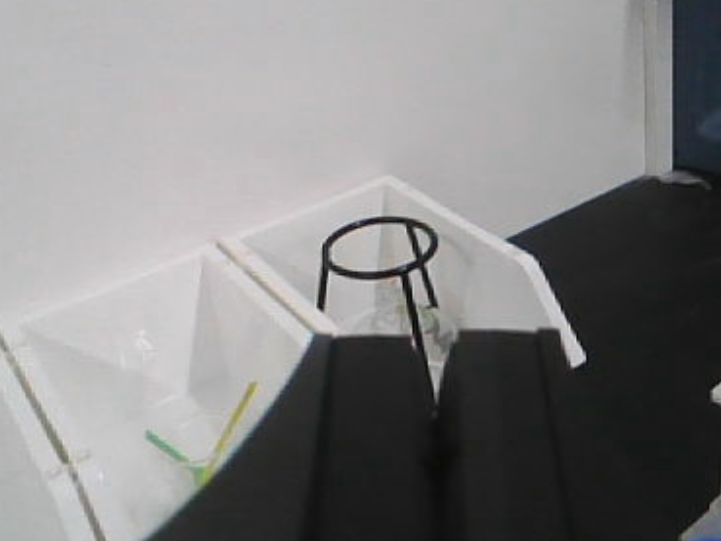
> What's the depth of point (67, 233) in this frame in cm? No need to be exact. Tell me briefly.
Close to 68 cm.
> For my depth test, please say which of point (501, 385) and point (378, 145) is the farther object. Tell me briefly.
Point (378, 145) is the farther one.
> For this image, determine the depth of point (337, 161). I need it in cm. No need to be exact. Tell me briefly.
Its depth is about 77 cm.
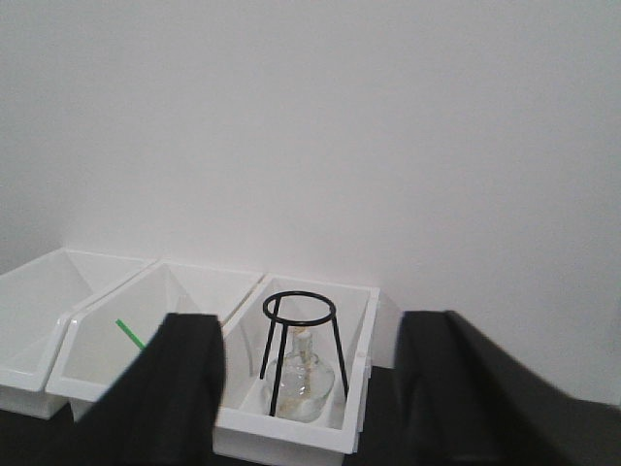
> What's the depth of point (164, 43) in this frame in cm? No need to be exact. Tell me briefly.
Close to 62 cm.
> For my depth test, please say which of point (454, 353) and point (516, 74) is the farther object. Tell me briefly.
Point (516, 74) is the farther one.
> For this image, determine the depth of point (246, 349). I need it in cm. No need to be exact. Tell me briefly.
Its depth is about 56 cm.
